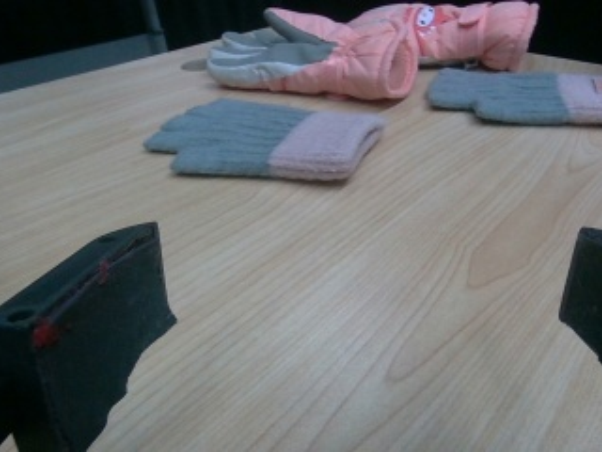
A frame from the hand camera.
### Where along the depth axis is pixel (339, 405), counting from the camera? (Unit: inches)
Roughly 5.3 inches.

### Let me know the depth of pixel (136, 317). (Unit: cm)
Roughly 8.0 centimeters.

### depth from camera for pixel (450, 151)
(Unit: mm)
Roughly 266 millimeters.

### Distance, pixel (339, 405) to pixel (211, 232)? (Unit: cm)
Roughly 11.4 centimeters.

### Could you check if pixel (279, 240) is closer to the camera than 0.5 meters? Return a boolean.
True

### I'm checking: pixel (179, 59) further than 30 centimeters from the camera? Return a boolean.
True

